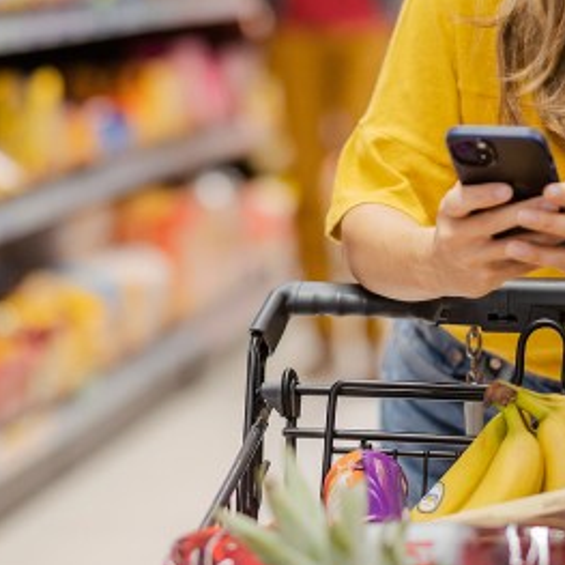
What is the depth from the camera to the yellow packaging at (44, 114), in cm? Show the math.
Edges: (41, 67), (41, 175)
True size across the line of sight ≈ 26.5 cm
Apparent size = 175 − 67 = 108 px
Focal length ≈ 1770 px
Distance = focal length × true size / apparent size = 1770 × 26.5 / 108 = 434.3 cm
